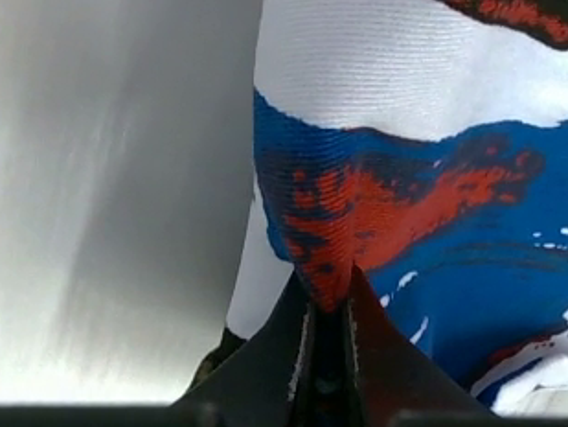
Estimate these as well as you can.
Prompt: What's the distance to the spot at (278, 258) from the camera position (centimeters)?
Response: 13.3

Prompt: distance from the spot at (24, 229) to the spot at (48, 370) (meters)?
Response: 0.047

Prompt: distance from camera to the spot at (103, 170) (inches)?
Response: 7.0

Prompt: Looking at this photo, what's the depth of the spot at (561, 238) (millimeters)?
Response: 240

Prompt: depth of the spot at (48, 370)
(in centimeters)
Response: 20.2

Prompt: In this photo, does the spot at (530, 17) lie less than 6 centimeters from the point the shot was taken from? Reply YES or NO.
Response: NO

